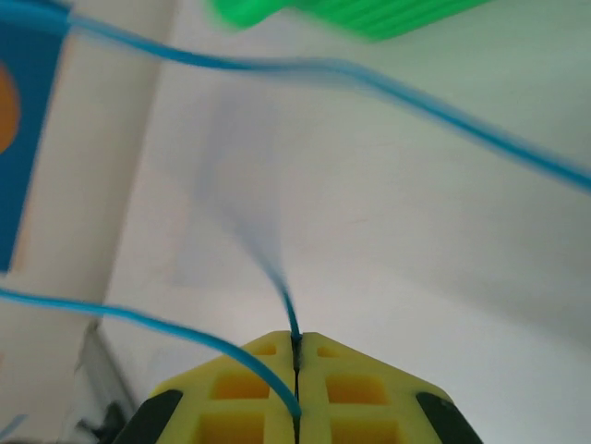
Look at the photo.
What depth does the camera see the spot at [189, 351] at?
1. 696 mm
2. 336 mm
2.

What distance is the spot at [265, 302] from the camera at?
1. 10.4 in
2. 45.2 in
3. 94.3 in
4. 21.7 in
1.

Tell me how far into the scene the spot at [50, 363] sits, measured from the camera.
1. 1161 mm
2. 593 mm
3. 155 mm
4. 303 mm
2.

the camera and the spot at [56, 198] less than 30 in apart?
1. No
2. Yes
2.

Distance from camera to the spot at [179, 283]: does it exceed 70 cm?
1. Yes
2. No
2.

